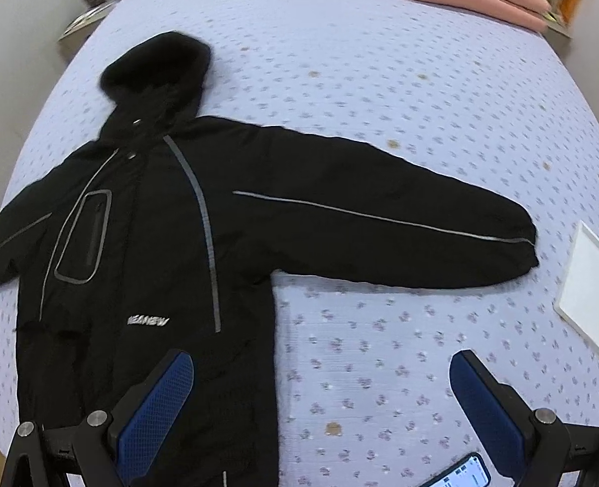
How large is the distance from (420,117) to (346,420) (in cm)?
53.1

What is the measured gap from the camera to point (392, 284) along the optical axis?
0.409 m

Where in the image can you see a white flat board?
(598, 295)

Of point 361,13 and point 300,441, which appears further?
point 361,13

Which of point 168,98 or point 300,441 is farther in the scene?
point 168,98

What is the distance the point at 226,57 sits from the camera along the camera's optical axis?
61.1 centimetres

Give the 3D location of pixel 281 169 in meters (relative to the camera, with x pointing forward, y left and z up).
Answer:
(0.460, 0.028, 0.113)

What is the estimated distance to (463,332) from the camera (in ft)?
1.265

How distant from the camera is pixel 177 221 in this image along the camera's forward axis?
445mm

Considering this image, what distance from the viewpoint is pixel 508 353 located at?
368mm

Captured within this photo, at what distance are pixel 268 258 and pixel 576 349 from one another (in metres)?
0.560

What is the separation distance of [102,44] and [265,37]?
0.649 meters

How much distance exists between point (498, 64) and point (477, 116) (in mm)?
290

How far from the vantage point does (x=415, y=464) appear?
0.325 metres

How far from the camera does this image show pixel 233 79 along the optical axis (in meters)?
0.576

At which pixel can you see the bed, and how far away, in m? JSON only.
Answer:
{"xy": [375, 81], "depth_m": 0.557}

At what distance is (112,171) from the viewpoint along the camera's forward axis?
486mm

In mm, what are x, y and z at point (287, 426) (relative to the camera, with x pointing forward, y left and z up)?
(355, 20, -240)
